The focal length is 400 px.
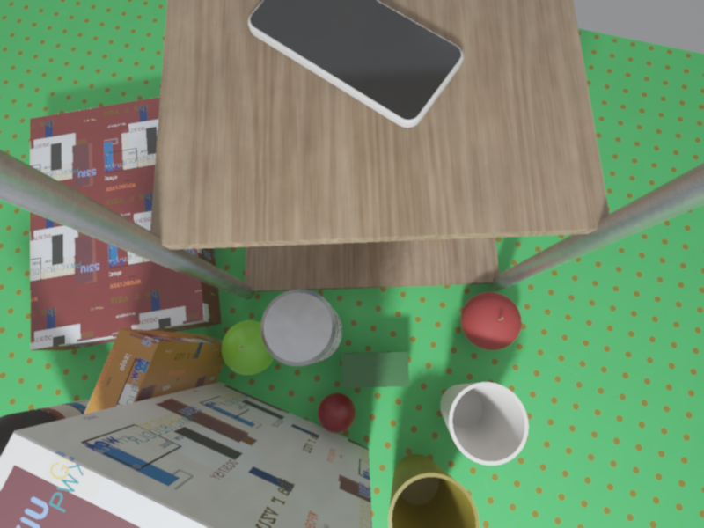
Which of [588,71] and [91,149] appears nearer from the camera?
[91,149]

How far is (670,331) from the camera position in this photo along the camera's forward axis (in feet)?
1.582

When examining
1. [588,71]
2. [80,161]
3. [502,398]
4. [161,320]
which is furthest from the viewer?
[588,71]

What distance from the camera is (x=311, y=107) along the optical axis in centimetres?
29.2

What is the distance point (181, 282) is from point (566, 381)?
46.0 centimetres

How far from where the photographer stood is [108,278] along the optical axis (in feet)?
1.506

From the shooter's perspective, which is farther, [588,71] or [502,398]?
[588,71]

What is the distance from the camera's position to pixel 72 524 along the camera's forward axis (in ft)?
0.622

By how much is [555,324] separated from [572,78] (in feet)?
0.979

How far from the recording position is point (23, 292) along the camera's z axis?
0.515 m

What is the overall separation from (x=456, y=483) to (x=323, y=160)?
0.295 metres

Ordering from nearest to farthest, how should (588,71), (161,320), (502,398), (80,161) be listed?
(502,398) → (161,320) → (80,161) → (588,71)

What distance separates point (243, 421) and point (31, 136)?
44.3 centimetres

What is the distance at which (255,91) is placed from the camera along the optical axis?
0.296 m

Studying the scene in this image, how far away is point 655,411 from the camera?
1.524 ft

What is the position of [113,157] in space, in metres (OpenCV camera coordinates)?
(-0.289, -0.130, 0.490)

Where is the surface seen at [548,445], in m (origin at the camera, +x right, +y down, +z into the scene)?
(0.225, 0.208, 0.460)

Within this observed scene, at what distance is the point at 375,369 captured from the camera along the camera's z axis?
43.2cm

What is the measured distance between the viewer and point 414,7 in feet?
1.007

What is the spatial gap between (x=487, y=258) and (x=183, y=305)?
36.1 centimetres

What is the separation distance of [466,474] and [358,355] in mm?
187

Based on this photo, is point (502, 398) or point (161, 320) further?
point (161, 320)

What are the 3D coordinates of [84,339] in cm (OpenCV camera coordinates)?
(-29.5, 8.3, 44.6)
